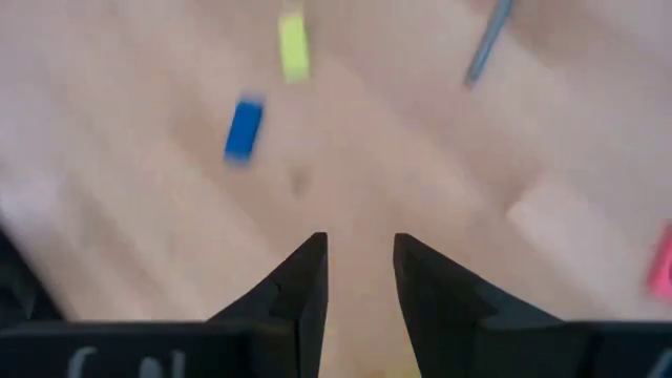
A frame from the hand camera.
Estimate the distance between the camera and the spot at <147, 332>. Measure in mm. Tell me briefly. About 34 mm from the camera.
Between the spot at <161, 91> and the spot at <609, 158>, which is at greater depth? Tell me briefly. I think the spot at <161, 91>.
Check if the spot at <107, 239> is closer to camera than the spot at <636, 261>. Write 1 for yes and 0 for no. 0
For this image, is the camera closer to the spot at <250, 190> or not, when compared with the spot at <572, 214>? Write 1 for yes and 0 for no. 0
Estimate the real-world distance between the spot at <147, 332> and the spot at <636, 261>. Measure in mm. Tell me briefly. About 272 mm, straight-line.
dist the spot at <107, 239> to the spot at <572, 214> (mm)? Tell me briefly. I get 375 mm.
